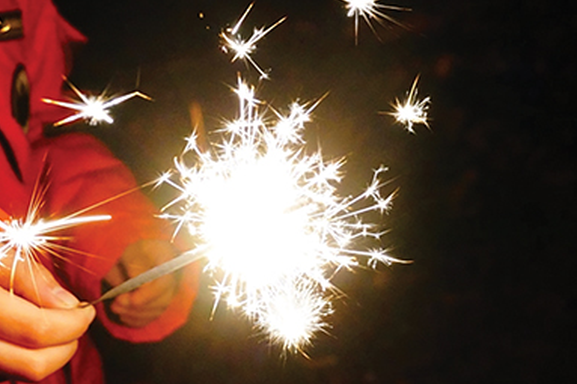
Query: What's the camera's distance to the sparkler wire stick located at column 154, row 274 in m? A rough figure will do.
Result: 0.34
